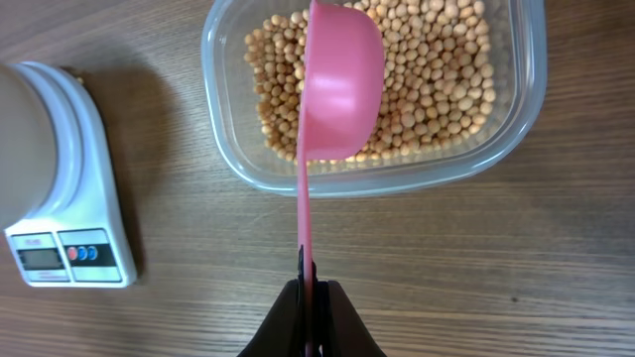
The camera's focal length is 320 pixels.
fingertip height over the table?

The drop is 142 millimetres.

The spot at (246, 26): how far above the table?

It's 59 millimetres up.

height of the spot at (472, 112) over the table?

It's 39 millimetres up.

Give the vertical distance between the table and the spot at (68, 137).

Its height is 36 millimetres.

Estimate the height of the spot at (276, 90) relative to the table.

It's 36 millimetres up.

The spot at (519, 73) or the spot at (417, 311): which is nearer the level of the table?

It's the spot at (417, 311).

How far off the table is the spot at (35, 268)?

Its height is 16 millimetres.

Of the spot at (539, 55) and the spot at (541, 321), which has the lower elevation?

The spot at (541, 321) is lower.

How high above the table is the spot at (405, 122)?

Its height is 41 millimetres.

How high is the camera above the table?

The camera is at 227 millimetres.

